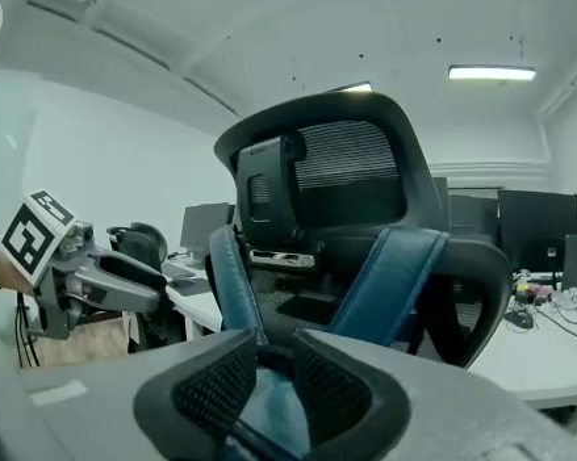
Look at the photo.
Are the camera and the chair at (341, 168) separated by more than 0.1 metres? (yes/no)
yes
Which one's nearer, the surface at (231, 265) or the surface at (151, 75)?
the surface at (231, 265)
Estimate how far the chair at (341, 168) lies from the surface at (231, 265) in the physical scene.
around 0.20 metres
Would you say the surface at (174, 137) sits under 1 metre away from the camera? (yes/no)
no
3.6 metres — is the surface at (207, 181) closer than that to the camera? (yes/no)
yes
Measure the straight-line distance from the surface at (368, 192) to the surface at (284, 95).
around 3.44 metres
Checking: how far is the surface at (284, 95) from my camera right now?
around 2.89 metres
